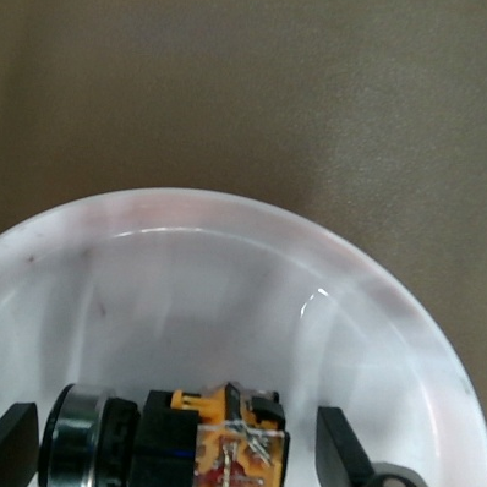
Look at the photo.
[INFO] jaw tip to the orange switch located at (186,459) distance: 3.8 cm
